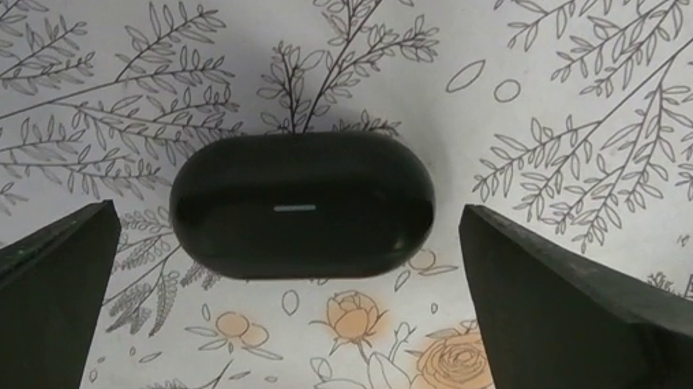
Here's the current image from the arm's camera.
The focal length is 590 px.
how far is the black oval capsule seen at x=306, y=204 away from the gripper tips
0.5 in

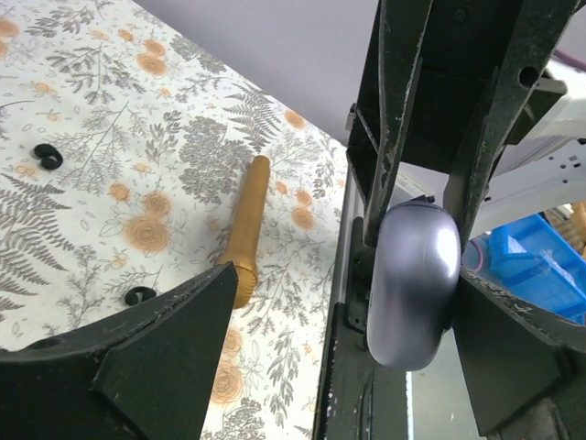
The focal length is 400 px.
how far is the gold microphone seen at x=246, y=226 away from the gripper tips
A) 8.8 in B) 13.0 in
B) 13.0 in

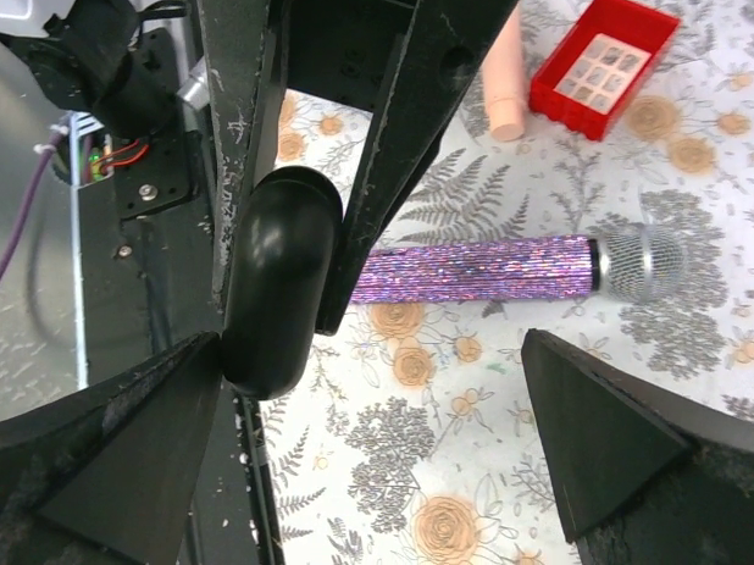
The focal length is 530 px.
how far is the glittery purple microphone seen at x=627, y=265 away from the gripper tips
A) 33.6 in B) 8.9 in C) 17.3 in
B) 8.9 in

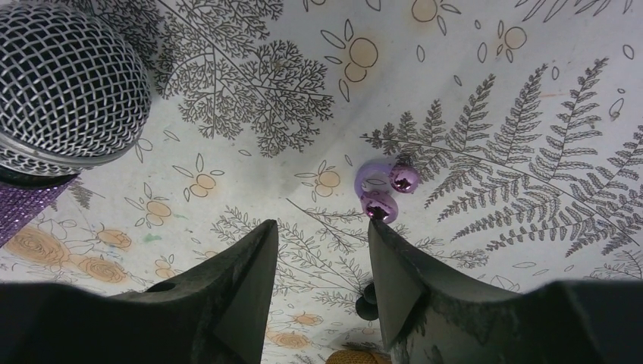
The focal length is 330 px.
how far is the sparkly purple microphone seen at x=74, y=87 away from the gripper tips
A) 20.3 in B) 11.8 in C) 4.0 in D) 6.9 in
C) 4.0 in

